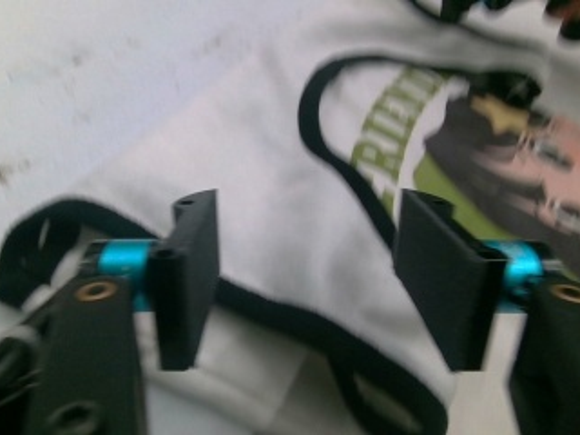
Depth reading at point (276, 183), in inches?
approximately 6.4 inches
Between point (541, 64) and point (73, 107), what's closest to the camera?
point (73, 107)
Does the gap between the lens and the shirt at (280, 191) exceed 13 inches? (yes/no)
no
